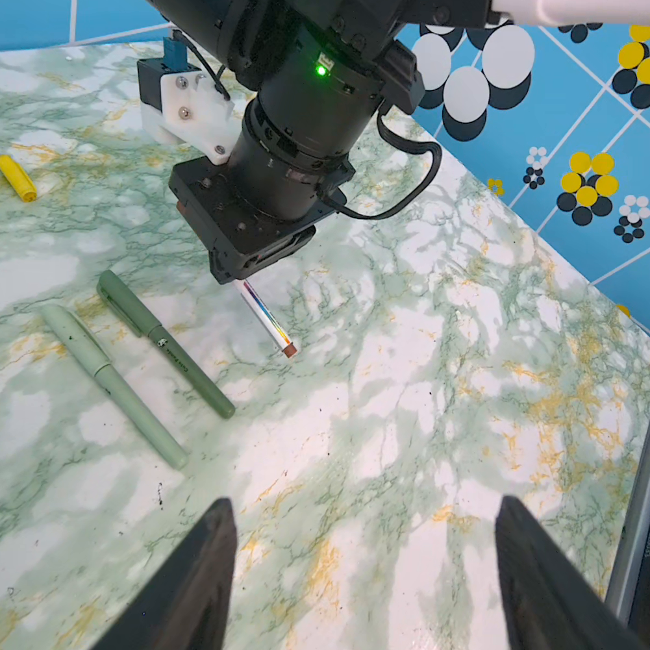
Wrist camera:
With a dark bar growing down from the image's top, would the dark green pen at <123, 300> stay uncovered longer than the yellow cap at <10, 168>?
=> yes
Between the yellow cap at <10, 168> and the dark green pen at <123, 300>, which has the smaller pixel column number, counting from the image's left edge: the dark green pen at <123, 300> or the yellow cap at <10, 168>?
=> the yellow cap
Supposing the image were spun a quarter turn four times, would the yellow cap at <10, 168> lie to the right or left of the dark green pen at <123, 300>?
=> left
